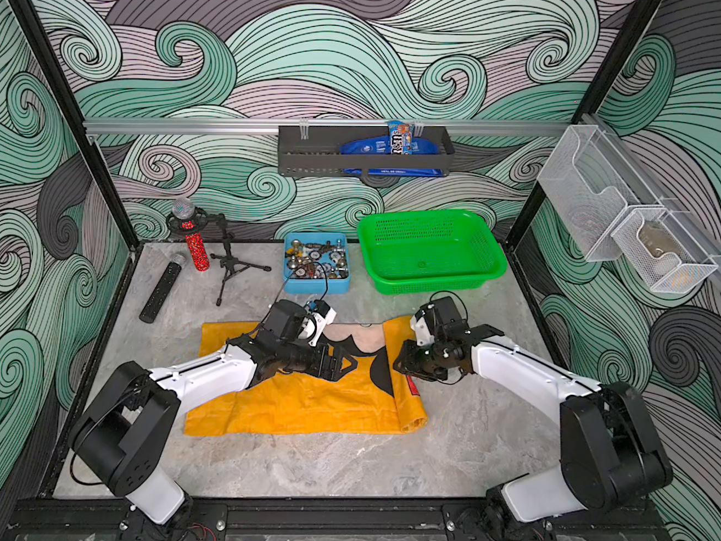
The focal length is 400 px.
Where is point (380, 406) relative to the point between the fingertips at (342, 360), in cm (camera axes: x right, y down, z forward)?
9.0, 11.3, 4.1
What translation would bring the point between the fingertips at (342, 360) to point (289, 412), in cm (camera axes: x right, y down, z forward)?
-11.4, 12.3, 3.2
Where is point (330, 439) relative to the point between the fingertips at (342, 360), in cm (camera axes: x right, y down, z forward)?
-2.4, 17.1, 0.3
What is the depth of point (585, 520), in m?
0.76
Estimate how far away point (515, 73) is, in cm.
89.3
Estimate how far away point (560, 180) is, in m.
0.98
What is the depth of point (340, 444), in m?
0.85
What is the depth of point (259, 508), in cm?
77.8
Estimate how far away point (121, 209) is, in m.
1.16
